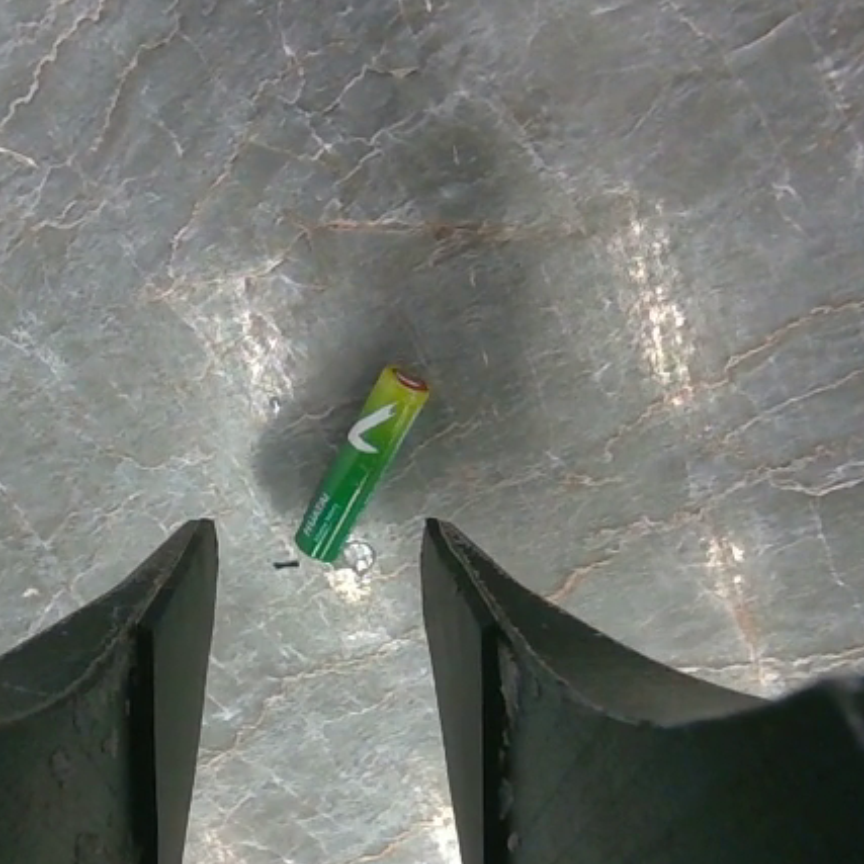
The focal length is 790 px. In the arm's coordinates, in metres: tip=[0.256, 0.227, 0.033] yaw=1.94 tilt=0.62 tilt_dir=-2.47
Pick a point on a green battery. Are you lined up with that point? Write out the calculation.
Green battery: at (397, 399)
Spot straight below the gripper: (330, 516)
Gap right in the image: about 0.013 m
Gap up in the image: about 0.025 m
Image right, in the arm's axes = (cos(yaw), sin(yaw)) = (cos(1.94), sin(1.94)) = (-0.361, 0.933)
Image up, in the arm's axes = (-sin(yaw), cos(yaw)) = (-0.933, -0.361)
Move = gap right * image right + gap up * image up = 0.013 * (-0.361, 0.933) + 0.025 * (-0.933, -0.361) = (-0.028, 0.003) m
New position = tip + move = (0.256, 0.227) + (-0.028, 0.003) = (0.228, 0.230) m
Distance to move = sqrt((-0.028)^2 + 0.003^2) = 0.028 m
Lined up (within 0.02 m)? 0.028 >= 0.02, so no
